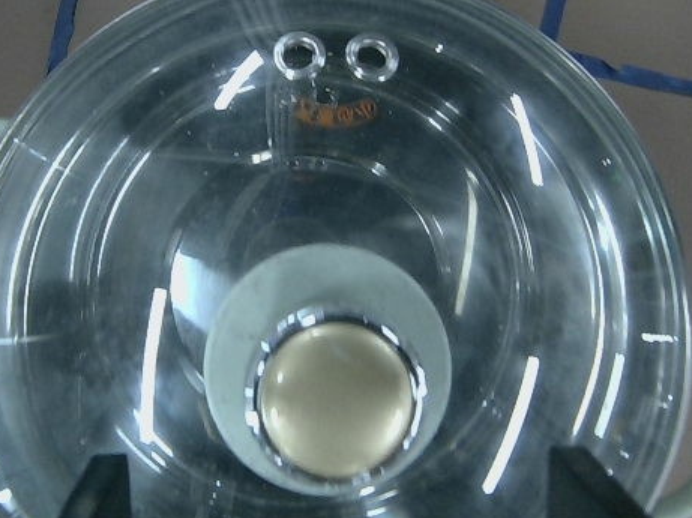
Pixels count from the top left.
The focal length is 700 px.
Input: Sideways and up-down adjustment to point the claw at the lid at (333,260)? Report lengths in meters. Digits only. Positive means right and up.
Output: (+0.00, +0.04)
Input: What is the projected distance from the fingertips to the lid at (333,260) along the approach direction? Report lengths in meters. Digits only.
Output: 0.03
